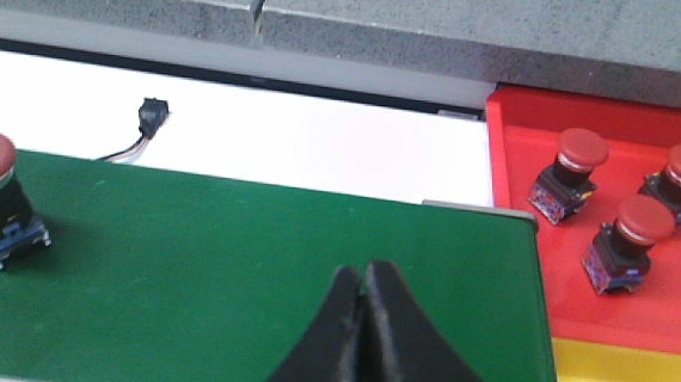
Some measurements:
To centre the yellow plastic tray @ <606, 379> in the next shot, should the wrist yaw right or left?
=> right
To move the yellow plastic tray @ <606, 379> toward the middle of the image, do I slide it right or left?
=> left
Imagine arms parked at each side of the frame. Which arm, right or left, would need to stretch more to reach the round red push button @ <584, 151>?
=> left
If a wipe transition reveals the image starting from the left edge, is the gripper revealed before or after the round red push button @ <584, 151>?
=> before
